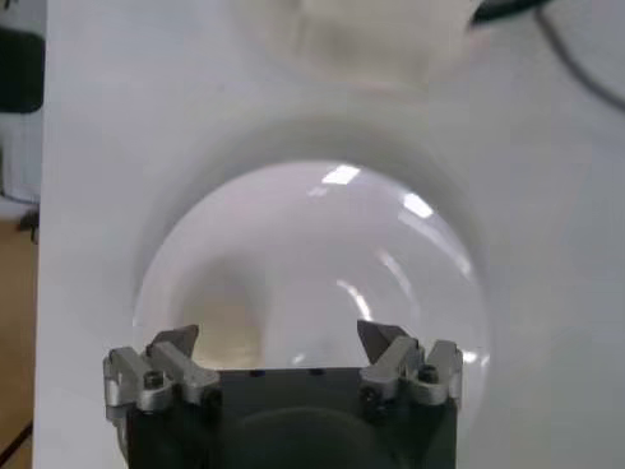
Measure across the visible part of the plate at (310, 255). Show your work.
Actual span ≈ 29.0 cm
Edges: (160, 250), (480, 293)
Apparent span = √((480 - 160)² + (293 - 250)²) = 323 px
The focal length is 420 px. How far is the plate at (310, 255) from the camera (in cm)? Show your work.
Distance = focal length · actual span / apparent span = 420 · 29.0 / 323 = 37.7 cm
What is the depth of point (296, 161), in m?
0.395
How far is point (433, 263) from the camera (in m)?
0.388
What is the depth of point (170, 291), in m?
0.371
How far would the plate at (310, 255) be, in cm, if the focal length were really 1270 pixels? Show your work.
Distance = focal length · actual span / apparent span = 1270 · 29.0 / 323 = 114.0 cm
